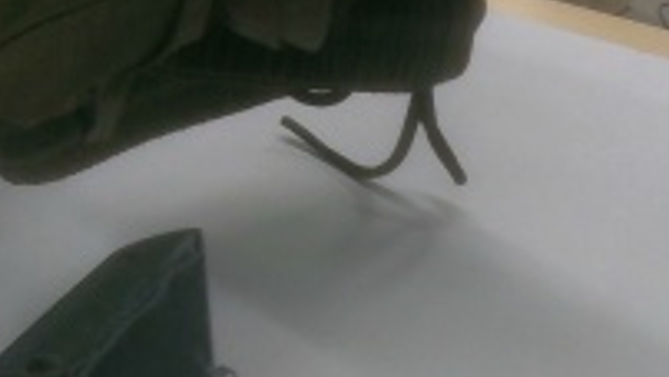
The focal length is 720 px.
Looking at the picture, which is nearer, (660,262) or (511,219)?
(660,262)

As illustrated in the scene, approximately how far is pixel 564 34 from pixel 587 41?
18 millimetres

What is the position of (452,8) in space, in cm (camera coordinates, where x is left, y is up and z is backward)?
(-4.2, 6.3, -25.2)

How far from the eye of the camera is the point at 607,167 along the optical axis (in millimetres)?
357

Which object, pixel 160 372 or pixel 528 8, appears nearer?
pixel 160 372

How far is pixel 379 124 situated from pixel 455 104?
5.0 centimetres

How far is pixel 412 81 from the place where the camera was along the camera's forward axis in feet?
0.84

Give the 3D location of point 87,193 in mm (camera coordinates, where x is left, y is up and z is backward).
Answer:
(118, -3, -363)

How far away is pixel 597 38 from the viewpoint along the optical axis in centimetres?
52.8

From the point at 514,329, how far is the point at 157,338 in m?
0.21

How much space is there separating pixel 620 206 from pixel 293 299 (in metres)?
0.16

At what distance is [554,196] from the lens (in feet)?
1.11

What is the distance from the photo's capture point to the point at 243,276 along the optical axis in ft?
1.00

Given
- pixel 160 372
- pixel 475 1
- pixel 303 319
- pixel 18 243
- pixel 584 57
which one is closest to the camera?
pixel 160 372

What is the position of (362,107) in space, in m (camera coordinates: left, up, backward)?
(-0.017, 0.046, -0.419)

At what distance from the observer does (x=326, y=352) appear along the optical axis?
0.27m

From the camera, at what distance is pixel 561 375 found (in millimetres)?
251

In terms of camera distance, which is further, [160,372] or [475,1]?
[475,1]

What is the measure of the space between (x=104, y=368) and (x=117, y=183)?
310 millimetres

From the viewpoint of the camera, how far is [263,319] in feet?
0.93

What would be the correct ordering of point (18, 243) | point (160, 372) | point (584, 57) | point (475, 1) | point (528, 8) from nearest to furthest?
point (160, 372) < point (475, 1) < point (18, 243) < point (584, 57) < point (528, 8)

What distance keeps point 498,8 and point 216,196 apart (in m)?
0.33

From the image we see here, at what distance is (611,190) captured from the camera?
34.1 centimetres
